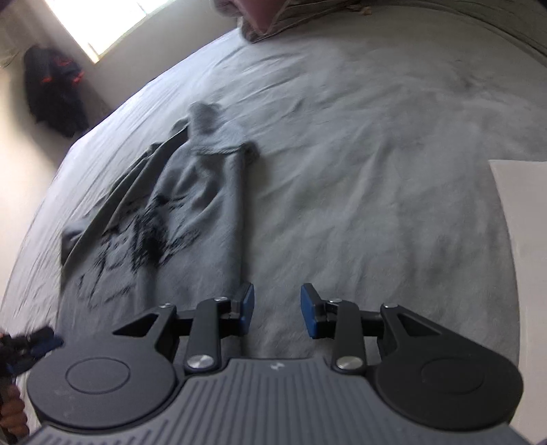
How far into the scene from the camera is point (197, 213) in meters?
0.26

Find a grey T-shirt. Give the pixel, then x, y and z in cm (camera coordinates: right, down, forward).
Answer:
[191,191], at (-9.7, -4.5, 28.2)

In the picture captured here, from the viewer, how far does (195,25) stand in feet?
5.18

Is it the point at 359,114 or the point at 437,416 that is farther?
the point at 359,114

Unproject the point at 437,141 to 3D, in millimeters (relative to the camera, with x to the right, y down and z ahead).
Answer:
(140, -76, 177)

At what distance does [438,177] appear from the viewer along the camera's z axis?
0.528 feet

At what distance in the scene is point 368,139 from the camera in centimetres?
21.4

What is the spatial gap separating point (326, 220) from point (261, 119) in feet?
0.63

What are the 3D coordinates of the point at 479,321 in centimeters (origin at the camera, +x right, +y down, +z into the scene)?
(11.6, 5.2, 10.2)

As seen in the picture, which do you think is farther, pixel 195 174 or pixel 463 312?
pixel 195 174

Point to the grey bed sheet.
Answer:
[376,170]

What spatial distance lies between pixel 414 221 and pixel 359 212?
0.138ft

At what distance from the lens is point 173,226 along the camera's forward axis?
0.860 feet

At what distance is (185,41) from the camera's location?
66.42 inches

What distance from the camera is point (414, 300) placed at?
13.0cm

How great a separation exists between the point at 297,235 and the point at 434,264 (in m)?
0.10

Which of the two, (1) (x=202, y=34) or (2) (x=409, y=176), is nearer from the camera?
(2) (x=409, y=176)

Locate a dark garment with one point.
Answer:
(55, 92)

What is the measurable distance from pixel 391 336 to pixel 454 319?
8.1 cm

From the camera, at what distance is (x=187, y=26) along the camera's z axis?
5.188 feet

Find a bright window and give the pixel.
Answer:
(102,20)
